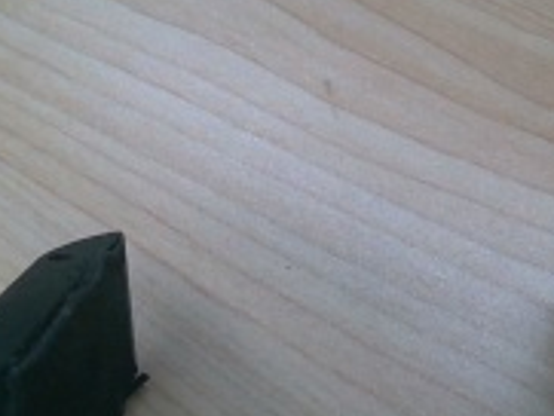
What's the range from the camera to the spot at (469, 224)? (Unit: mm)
Approximately 115 millimeters
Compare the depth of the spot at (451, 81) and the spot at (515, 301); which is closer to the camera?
The spot at (515, 301)
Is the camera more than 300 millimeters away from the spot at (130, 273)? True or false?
False
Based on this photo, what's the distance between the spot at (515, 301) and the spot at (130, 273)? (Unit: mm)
Approximately 65 millimeters
